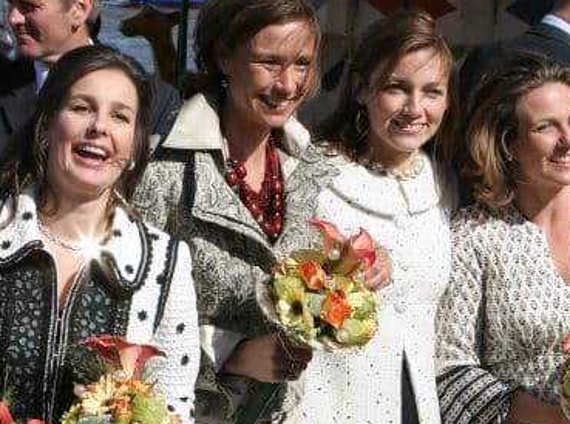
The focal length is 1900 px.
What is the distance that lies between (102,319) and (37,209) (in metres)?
0.29

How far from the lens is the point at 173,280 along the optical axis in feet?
13.4

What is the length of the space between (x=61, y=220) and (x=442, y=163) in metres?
1.31

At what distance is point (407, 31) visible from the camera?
4734 mm

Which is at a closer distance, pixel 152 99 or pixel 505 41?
pixel 152 99

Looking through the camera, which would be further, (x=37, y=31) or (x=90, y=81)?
(x=37, y=31)

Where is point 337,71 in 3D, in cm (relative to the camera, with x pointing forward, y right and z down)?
(665, 18, -49)

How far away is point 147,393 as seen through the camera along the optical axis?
3772 mm

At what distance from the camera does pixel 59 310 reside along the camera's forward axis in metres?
3.94

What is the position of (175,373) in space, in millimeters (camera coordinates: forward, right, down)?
(4047, -233, 344)

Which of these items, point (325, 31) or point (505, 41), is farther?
point (325, 31)

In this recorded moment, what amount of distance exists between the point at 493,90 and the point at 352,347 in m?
0.99

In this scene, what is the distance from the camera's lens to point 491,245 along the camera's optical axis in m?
4.82

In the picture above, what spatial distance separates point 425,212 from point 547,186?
319 mm

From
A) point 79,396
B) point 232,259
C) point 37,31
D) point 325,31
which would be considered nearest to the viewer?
point 79,396

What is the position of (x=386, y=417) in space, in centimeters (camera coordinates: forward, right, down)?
(473, 25, 51)

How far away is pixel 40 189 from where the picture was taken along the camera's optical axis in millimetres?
4067

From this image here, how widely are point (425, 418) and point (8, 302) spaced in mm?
1292

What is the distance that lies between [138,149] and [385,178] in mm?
845

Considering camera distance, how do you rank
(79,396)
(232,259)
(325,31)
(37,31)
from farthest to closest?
(325,31) → (37,31) → (232,259) → (79,396)

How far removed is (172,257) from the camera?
4094mm

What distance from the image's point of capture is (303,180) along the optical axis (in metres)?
4.71

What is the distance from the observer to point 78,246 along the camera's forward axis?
13.2 ft
